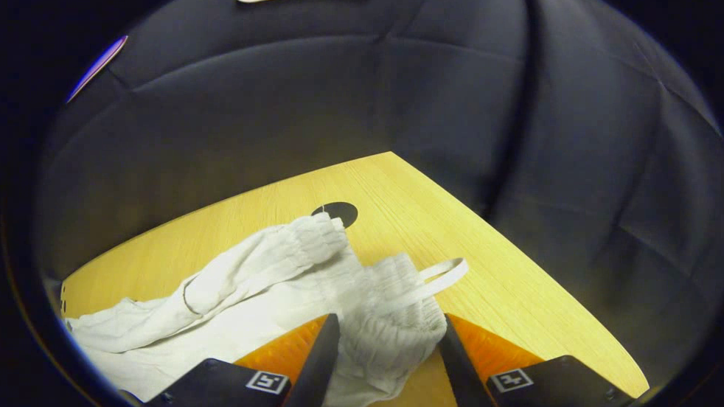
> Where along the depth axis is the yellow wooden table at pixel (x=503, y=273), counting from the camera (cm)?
19.4 centimeters
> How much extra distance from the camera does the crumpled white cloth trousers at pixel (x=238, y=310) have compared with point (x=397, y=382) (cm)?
5.2 centimeters
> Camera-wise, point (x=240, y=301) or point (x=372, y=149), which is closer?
point (x=240, y=301)
